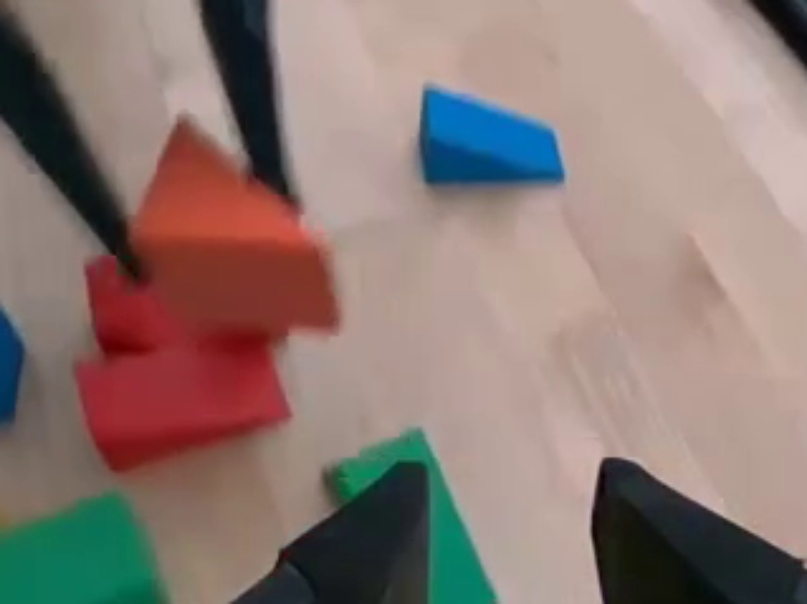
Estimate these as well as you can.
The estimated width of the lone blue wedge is 0.034m.
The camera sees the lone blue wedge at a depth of 0.331m.
